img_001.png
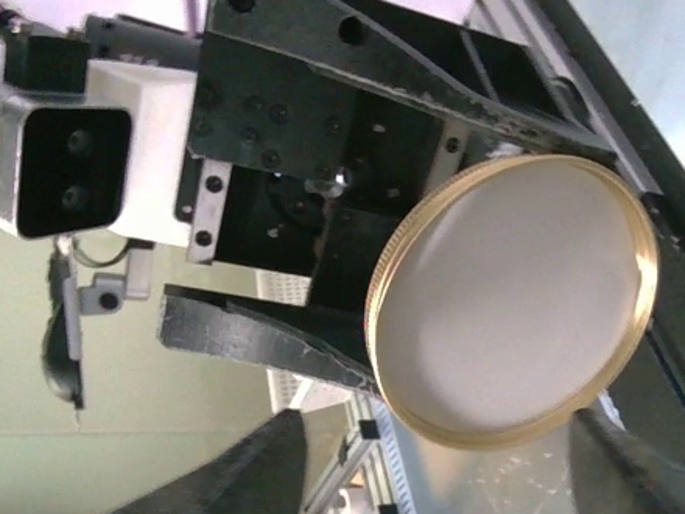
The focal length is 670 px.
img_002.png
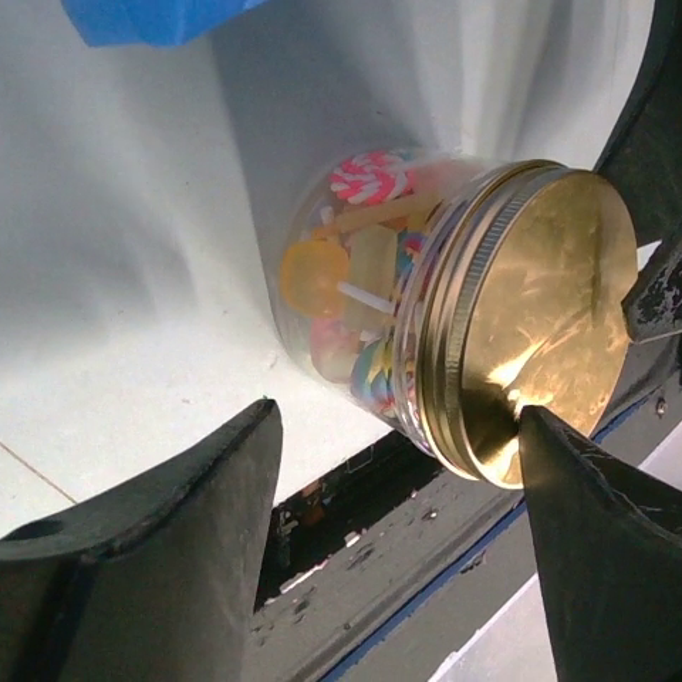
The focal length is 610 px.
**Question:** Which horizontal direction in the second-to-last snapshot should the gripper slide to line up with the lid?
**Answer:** Right

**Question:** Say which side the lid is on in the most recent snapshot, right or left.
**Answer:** Right

